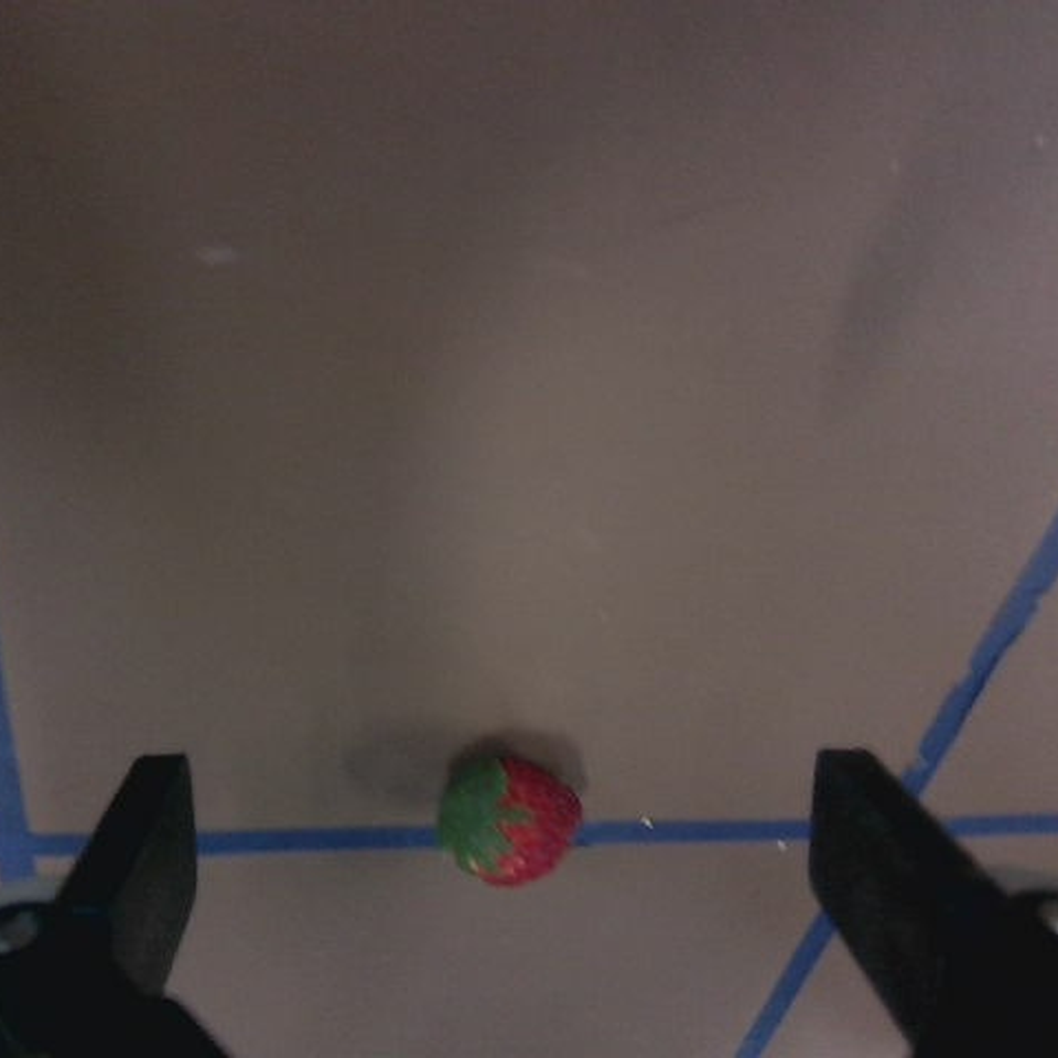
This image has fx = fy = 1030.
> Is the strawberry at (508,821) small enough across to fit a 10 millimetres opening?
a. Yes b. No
b. No
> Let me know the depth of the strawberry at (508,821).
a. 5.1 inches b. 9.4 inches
b. 9.4 inches
